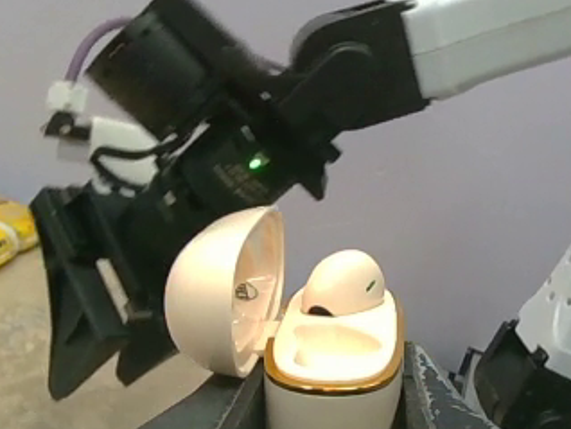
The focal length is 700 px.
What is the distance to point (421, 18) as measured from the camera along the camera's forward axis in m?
0.35

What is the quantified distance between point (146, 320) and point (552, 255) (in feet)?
1.59

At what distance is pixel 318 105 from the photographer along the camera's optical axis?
351 mm

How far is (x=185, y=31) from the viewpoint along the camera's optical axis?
0.35 m

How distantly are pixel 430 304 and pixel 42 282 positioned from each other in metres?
0.41

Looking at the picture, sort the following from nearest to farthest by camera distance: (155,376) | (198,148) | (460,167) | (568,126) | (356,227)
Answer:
(198,148) → (155,376) → (568,126) → (460,167) → (356,227)

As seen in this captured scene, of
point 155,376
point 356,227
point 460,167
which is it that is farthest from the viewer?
point 356,227

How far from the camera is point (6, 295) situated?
662 mm

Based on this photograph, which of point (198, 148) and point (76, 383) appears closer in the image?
point (198, 148)

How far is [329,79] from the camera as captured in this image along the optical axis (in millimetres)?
348

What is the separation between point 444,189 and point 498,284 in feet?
0.40

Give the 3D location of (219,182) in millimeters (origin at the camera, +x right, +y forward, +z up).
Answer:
(-34, 379, 17)

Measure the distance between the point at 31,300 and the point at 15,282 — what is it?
3.4 centimetres

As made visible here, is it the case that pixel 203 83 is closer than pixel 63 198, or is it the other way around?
pixel 203 83

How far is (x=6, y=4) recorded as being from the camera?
0.89m

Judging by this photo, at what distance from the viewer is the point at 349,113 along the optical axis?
353 millimetres

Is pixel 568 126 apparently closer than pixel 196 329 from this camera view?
No

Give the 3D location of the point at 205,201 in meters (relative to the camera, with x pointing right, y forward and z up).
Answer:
(-0.042, 0.387, 0.006)

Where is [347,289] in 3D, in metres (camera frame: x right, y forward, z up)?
(0.012, 0.131, -0.014)

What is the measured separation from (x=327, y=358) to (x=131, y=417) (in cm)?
45.9

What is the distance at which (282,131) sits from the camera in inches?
14.31

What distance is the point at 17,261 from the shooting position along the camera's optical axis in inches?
28.63

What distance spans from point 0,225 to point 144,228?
1.269ft
